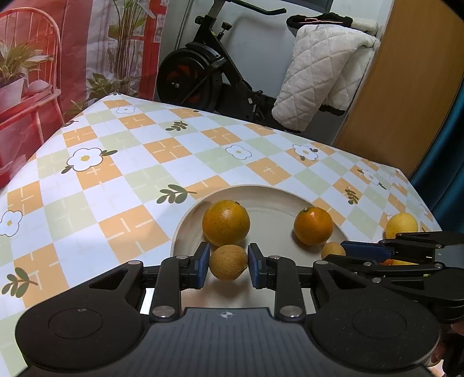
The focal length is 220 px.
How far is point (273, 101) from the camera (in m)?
0.90
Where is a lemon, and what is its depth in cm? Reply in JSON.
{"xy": [402, 225], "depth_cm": 24.5}
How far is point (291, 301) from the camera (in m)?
0.07
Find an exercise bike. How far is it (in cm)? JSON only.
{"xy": [209, 67], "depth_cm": 98.7}
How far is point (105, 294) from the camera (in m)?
0.06
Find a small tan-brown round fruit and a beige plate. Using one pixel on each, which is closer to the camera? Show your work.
Small tan-brown round fruit: pixel (228, 262), depth: about 13.5 cm
Beige plate: pixel (270, 197), depth: about 25.5 cm
Comparison: 13.5 < 25.5
Answer: small tan-brown round fruit
